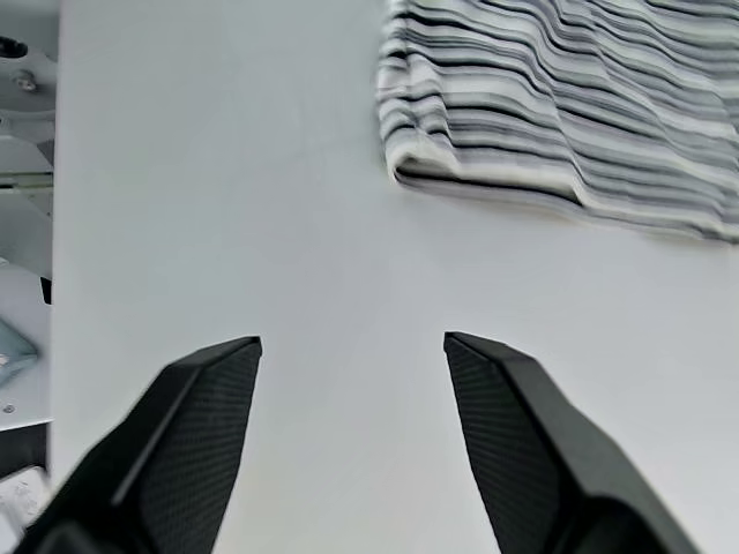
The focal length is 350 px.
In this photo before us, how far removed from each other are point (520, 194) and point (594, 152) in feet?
0.201

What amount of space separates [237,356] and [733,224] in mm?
334

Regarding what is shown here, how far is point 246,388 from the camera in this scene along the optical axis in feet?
0.304

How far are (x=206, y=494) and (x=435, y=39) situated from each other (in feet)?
0.724

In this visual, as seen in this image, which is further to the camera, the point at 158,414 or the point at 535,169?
the point at 535,169

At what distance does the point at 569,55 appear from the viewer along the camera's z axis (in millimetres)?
208

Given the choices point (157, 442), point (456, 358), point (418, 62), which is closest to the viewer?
point (157, 442)

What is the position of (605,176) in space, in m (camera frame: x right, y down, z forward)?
(0.140, -0.074, 0.206)

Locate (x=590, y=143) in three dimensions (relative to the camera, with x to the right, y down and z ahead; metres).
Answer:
(0.132, -0.094, 0.206)

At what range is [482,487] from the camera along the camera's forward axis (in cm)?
8.1

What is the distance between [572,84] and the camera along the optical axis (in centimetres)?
20.7

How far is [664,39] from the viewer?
23.5cm

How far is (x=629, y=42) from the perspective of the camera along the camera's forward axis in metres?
0.225

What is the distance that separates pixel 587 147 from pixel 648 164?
0.046 meters

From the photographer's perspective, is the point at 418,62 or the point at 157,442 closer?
the point at 157,442

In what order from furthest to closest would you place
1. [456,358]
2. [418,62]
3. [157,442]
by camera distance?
1. [418,62]
2. [456,358]
3. [157,442]

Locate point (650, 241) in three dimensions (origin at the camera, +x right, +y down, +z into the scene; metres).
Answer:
(0.175, -0.037, 0.215)

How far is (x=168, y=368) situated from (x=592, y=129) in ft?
0.821

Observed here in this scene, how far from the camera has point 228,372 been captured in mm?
80

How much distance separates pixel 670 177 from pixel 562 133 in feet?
0.272

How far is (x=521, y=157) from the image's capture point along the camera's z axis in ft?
0.609

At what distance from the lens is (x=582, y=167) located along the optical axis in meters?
0.202

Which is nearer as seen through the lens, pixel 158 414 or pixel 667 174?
pixel 158 414
